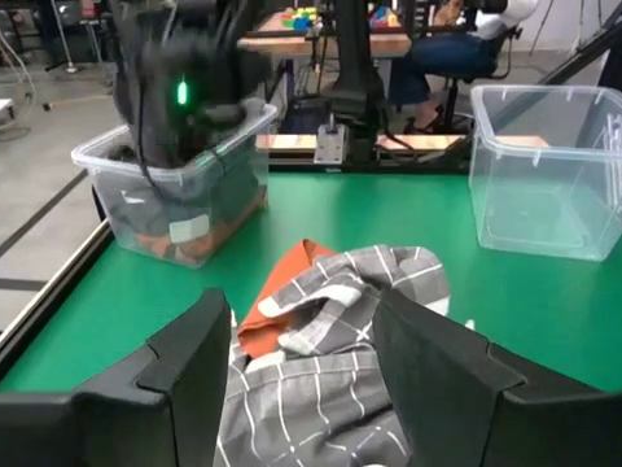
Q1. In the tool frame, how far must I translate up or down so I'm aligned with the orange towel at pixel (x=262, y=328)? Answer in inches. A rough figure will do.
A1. For the arm to point straight at the orange towel at pixel (x=262, y=328), its up/down shift in the tool frame is 7 inches down.

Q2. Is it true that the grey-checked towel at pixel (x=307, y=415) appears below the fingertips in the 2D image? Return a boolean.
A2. True.

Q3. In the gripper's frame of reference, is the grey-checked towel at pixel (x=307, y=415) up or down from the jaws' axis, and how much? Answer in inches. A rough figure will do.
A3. In the end effector's frame, the vertical correction needed to align with the grey-checked towel at pixel (x=307, y=415) is 6 inches down.

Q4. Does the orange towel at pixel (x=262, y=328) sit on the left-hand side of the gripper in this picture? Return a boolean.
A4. True

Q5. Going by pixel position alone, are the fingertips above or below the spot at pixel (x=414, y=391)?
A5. In the image, the fingertips are above the spot at pixel (x=414, y=391).

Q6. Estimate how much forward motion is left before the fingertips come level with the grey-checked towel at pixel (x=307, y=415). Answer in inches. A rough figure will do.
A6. Only counting the approach direction, the grey-checked towel at pixel (x=307, y=415) is forward of the fingertip plane by 5 inches.

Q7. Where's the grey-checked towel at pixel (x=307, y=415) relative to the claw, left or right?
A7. With respect to the fingers, the grey-checked towel at pixel (x=307, y=415) is located on the right.

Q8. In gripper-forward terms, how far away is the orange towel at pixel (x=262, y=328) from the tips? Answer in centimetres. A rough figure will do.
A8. In the pointing direction, the distance still to close between the jaws and the orange towel at pixel (x=262, y=328) is 27 centimetres.

